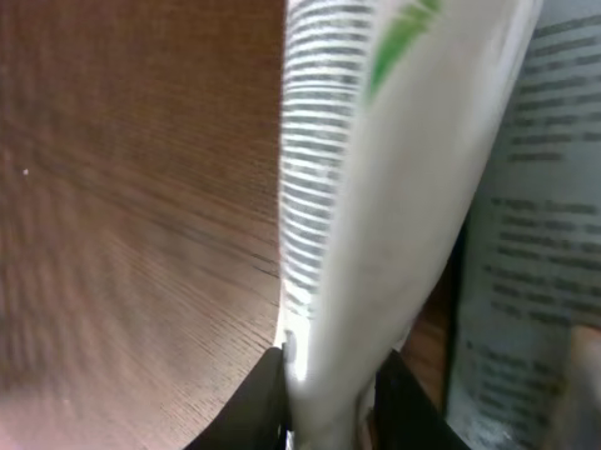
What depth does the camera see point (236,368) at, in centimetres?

About 15.7 cm.

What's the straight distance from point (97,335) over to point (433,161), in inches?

About 7.9 in.

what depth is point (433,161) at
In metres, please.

About 0.091 m.

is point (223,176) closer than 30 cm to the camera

Yes.

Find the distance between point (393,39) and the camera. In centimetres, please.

About 8.9 cm.

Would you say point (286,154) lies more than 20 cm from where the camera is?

No.

